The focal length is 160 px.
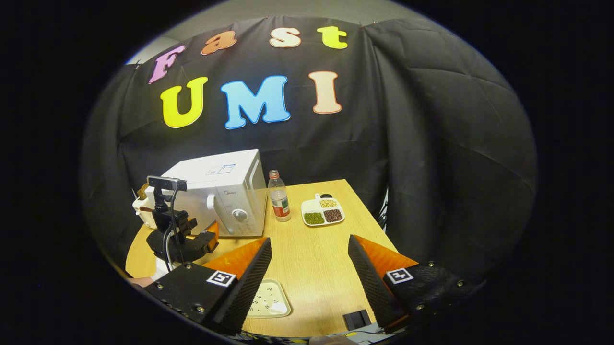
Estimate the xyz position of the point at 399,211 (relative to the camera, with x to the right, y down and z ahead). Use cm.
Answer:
(51.2, 22.6, 73.4)

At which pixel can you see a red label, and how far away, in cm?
[281,210], 51.5 cm

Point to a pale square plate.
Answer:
[268, 299]

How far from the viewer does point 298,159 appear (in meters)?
0.821

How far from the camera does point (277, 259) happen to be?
37.8cm

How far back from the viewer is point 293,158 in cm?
81.3

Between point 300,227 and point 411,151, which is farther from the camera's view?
point 411,151

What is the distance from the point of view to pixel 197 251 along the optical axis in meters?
0.217

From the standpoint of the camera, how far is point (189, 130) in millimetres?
616

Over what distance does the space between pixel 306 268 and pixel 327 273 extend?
0.199 feet

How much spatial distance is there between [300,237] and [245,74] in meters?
0.889

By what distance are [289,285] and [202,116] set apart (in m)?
0.903

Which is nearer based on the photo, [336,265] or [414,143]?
[336,265]

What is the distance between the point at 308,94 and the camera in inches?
27.36

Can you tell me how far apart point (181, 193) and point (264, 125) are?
538mm

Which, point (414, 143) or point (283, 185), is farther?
point (414, 143)

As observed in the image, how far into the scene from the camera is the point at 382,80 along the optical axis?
25.71 inches

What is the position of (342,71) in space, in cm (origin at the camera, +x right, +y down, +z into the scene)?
(19.4, -67.6, 66.5)

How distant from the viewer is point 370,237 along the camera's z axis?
1.399 feet

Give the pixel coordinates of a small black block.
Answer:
(359,319)
